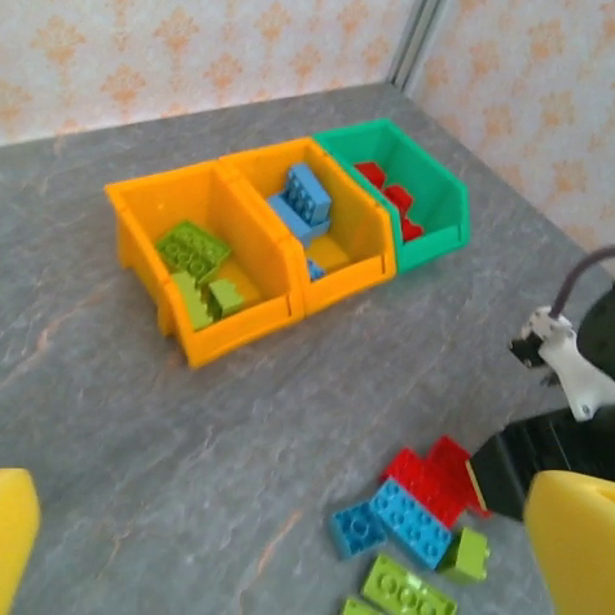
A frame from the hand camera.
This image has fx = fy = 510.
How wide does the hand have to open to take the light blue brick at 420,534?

~3.5cm

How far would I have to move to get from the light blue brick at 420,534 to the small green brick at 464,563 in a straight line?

~3.5cm

